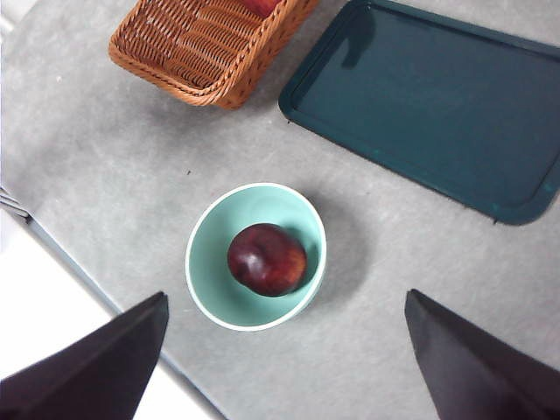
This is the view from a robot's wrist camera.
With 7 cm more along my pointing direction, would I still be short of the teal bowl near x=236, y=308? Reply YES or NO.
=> YES
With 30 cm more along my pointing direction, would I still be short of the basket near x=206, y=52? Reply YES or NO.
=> YES
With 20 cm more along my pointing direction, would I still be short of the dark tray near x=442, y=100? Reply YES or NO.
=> YES
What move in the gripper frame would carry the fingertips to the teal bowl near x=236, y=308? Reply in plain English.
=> It's 4.3 cm left, 12.6 cm down and 17.4 cm forward.
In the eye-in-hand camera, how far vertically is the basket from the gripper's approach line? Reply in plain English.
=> Jog 7.6 cm up.
